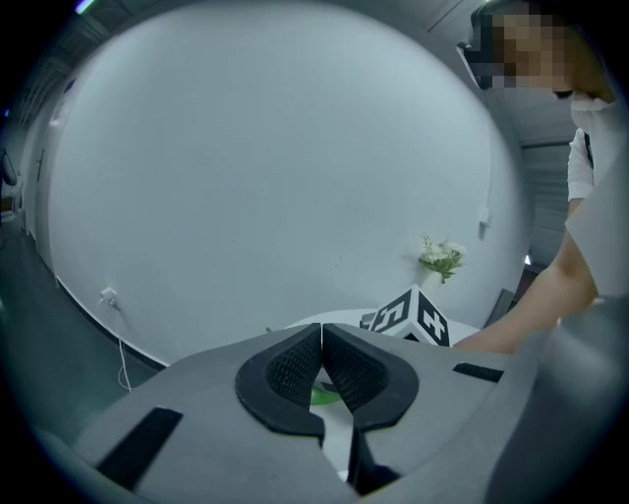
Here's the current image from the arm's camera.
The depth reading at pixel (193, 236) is 36.9 centimeters.
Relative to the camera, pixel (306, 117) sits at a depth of 34.6 centimeters.
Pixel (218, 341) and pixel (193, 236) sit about 39.3 centimeters from each other.
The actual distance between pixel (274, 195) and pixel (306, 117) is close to 25.3 centimeters.
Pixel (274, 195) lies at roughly 39.0 centimeters from the camera.
